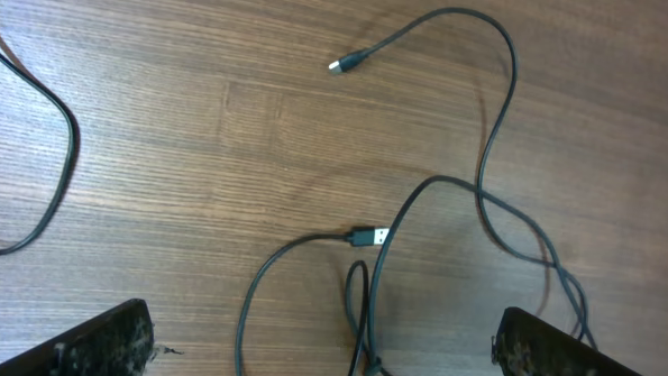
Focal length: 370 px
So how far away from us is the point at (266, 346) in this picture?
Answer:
Close to 0.263 m.
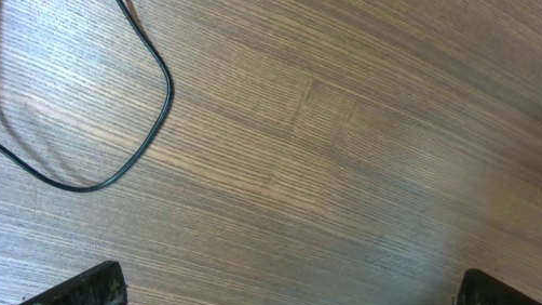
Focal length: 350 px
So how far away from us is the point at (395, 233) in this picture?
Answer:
Close to 0.279 m.
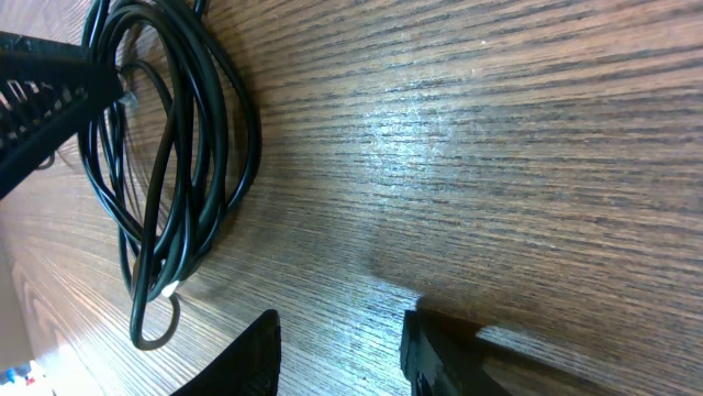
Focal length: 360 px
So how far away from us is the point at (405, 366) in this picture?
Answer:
Close to 0.100 m.
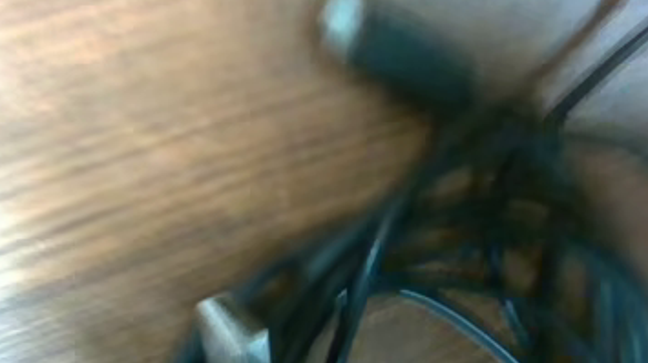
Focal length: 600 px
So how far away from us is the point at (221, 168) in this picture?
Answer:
Close to 0.102 m.
